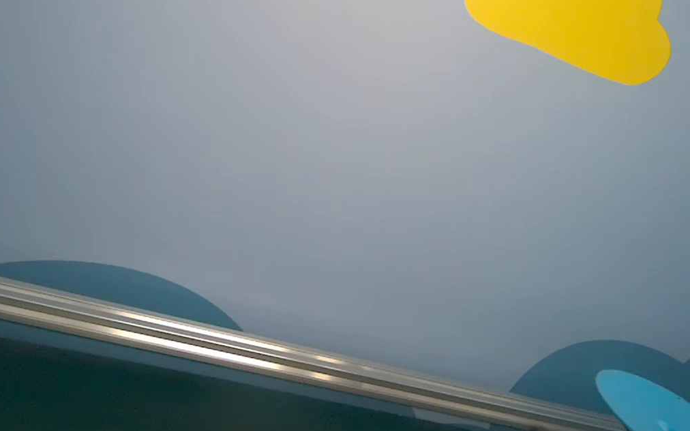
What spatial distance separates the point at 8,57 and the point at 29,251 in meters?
0.194

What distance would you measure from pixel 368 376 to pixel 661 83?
46.0 centimetres

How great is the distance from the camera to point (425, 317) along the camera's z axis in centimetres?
62.4

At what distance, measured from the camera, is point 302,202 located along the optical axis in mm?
518

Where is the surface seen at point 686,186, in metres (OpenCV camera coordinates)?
(0.414, -0.036, 0.625)

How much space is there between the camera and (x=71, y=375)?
481 mm

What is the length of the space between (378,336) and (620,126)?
369mm

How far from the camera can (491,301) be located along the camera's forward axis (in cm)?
63.6

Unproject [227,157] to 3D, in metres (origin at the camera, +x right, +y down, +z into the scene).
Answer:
(-0.129, -0.057, 0.478)

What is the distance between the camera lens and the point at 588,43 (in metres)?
0.520

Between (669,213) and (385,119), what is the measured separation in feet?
1.300

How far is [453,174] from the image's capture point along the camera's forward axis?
0.547m

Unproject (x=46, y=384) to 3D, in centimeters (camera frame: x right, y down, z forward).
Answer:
(-31.9, 16.7, 46.0)

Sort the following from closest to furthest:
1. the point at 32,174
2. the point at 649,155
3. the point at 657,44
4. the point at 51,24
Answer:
the point at 51,24
the point at 32,174
the point at 657,44
the point at 649,155

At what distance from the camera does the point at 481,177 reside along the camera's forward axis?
55.7 centimetres

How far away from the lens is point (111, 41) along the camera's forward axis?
1.339ft

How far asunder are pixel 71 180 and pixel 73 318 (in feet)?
0.459

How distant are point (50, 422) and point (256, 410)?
0.724 feet

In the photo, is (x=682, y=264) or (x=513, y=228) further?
(x=682, y=264)

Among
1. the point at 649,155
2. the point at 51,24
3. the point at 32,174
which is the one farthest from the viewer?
the point at 649,155

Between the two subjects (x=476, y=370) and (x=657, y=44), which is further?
(x=476, y=370)

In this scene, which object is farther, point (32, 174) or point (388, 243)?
point (388, 243)

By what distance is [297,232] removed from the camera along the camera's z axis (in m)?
0.532
